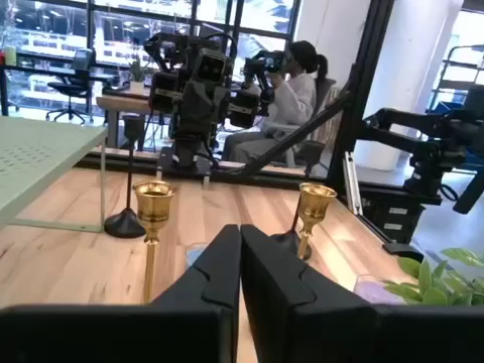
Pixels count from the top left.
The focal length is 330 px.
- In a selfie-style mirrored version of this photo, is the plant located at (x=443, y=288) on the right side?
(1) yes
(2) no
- (2)
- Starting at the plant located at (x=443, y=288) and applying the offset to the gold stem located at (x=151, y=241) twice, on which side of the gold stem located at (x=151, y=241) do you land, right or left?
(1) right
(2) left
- (2)
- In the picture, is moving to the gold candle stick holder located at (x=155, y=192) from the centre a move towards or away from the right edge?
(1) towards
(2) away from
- (2)
